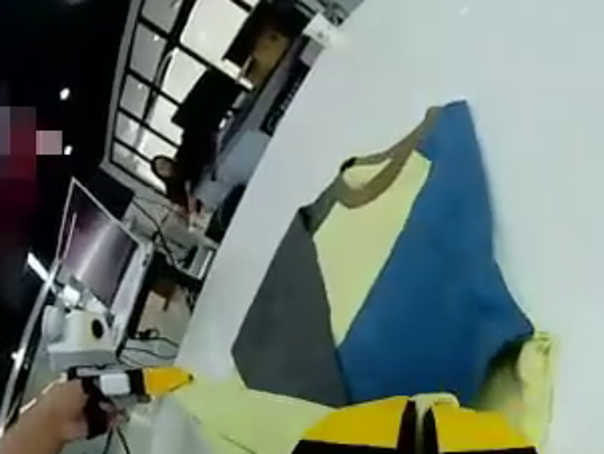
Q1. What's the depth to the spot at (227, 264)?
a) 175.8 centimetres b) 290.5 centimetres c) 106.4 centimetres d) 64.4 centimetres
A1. d

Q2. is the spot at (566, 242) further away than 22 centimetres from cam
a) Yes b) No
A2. b

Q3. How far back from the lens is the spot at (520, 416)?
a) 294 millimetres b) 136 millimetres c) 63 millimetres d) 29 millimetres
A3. b

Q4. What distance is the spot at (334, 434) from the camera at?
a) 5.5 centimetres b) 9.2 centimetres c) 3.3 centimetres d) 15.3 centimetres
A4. b

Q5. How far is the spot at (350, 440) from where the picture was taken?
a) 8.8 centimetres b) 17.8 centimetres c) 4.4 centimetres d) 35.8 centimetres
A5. a

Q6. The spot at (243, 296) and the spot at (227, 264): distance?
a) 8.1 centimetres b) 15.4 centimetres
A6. b

